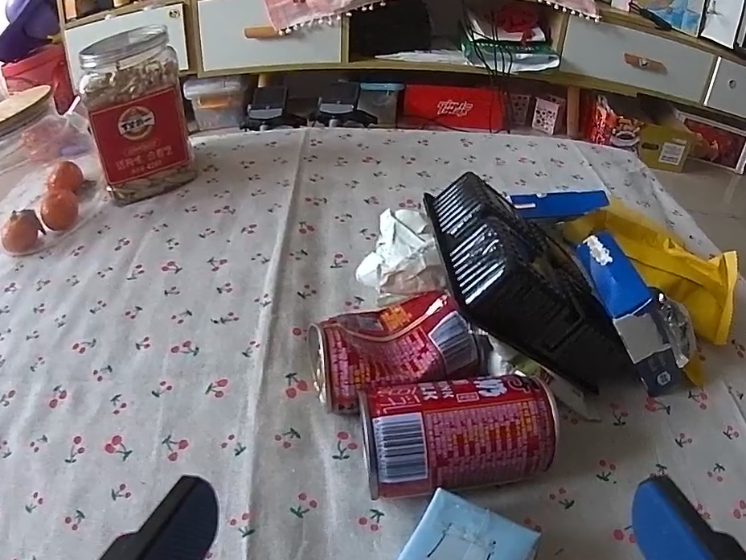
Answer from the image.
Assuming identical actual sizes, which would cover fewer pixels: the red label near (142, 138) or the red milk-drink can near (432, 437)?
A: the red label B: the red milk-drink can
A: the red label

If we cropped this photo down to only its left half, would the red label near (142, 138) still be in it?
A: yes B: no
A: yes

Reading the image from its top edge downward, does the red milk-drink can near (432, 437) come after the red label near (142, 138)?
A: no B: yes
B: yes

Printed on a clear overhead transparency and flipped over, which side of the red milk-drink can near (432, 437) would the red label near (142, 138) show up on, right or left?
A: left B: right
B: right

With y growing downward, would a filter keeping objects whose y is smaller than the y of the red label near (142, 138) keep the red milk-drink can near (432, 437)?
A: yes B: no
B: no

